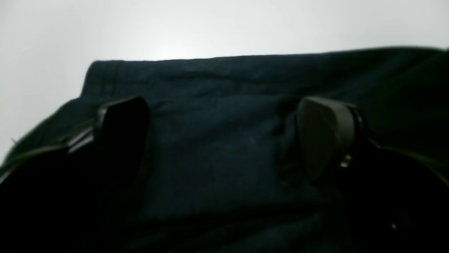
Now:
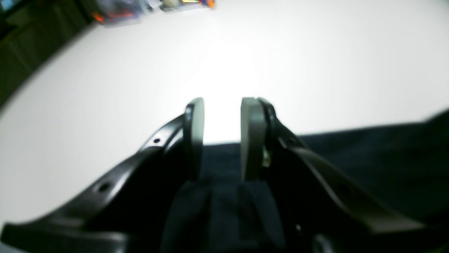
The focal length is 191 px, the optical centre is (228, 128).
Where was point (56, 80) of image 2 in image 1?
out of view
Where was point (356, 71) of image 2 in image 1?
out of view
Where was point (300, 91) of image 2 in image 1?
out of view
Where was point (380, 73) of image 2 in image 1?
out of view
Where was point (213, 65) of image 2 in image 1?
out of view
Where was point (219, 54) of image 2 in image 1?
out of view
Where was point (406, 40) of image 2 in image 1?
out of view
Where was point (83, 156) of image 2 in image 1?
out of view
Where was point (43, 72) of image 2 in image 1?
out of view
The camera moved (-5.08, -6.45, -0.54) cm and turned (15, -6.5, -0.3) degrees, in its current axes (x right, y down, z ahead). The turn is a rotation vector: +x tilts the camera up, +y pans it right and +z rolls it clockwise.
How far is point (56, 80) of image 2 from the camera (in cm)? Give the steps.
Match in image 1: out of view, so can't triangulate
Estimated depth ≈ 43.7 cm
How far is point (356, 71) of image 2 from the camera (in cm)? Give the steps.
Match in image 1: out of view, so can't triangulate
Estimated depth ≈ 27.1 cm
